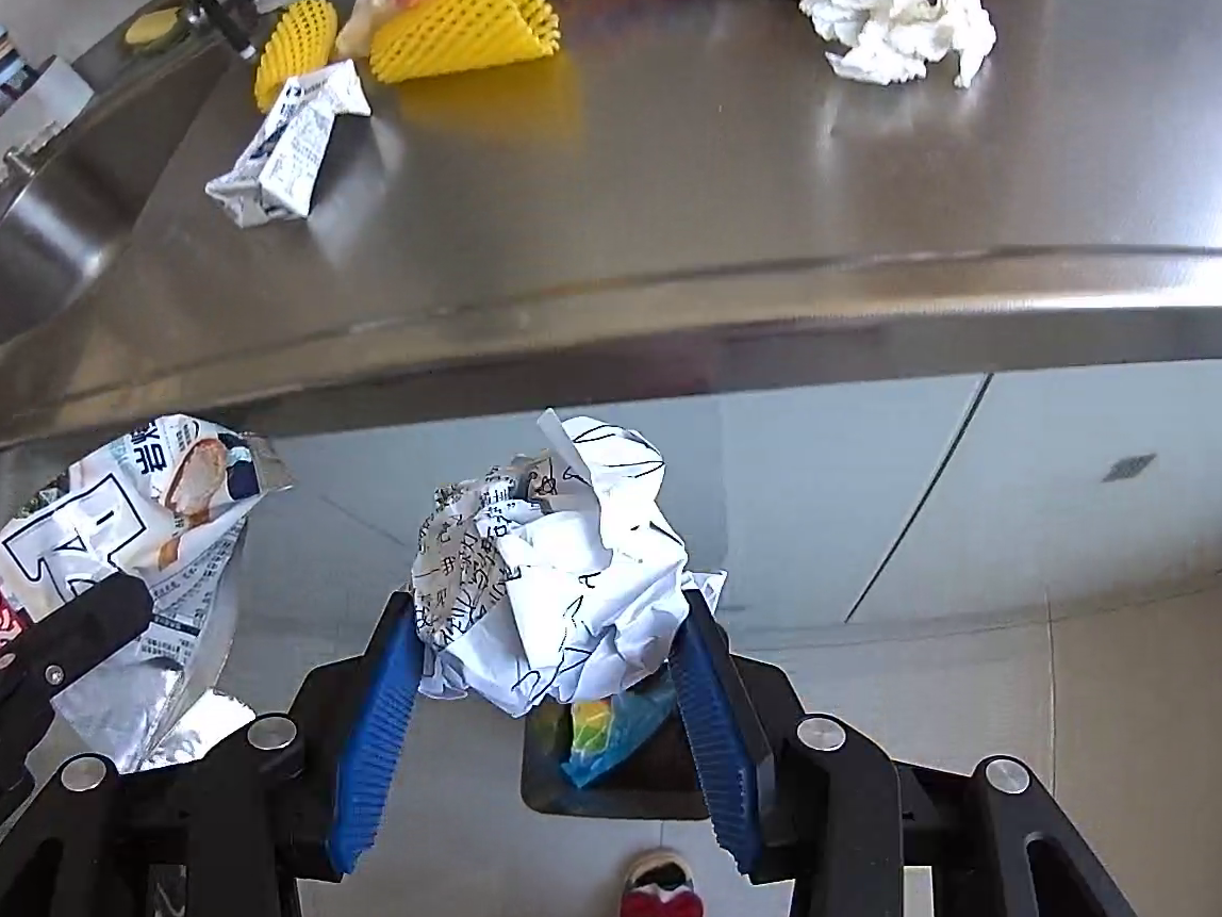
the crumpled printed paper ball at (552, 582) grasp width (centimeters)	5
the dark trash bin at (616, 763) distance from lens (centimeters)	69
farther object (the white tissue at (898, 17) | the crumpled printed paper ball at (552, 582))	white tissue
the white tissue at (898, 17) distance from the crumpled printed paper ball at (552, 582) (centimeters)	24
